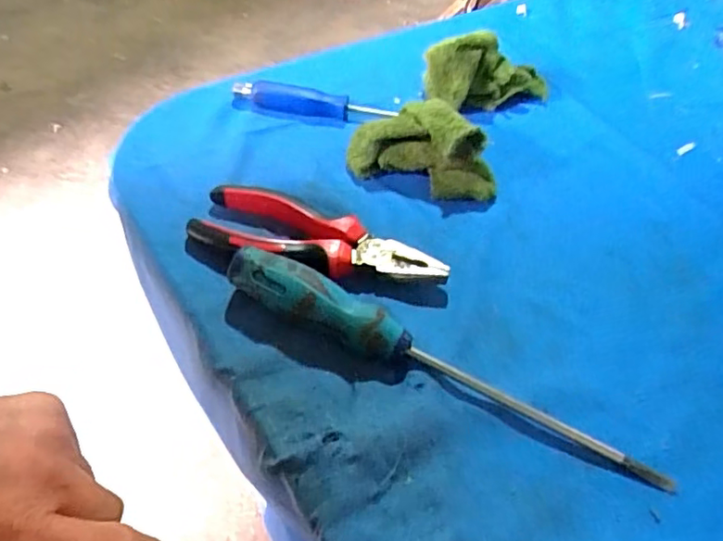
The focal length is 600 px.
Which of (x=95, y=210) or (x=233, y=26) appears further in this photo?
(x=233, y=26)

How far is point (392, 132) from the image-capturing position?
0.412 m

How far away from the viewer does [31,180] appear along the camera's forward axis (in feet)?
4.375

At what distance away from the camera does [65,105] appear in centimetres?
149.9

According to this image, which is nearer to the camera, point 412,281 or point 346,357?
point 346,357

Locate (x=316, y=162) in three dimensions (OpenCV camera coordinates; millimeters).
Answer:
(-33, -79, 433)

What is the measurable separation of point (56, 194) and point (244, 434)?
120.8 cm

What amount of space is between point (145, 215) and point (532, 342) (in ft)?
0.848

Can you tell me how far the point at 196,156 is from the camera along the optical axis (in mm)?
436

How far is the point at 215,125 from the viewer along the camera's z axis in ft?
1.506

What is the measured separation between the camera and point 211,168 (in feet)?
1.401

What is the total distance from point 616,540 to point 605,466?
35 millimetres

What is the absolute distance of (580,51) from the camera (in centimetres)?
58.7

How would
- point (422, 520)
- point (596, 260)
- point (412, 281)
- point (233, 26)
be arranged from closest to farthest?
point (422, 520) → point (412, 281) → point (596, 260) → point (233, 26)

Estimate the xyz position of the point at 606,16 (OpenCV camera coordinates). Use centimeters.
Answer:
(25.9, -26.9, 63.0)

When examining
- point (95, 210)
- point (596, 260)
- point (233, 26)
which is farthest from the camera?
point (233, 26)

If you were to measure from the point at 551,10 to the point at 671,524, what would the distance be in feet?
1.749

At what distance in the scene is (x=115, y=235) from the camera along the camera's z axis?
134.4 cm

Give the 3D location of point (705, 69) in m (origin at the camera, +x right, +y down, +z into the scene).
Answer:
(0.330, -0.193, 0.572)

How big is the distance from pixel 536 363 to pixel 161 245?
0.239 meters

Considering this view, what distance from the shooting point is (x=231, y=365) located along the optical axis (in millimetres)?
318

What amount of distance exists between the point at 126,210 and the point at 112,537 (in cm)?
21.9

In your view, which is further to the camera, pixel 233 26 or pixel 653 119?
pixel 233 26
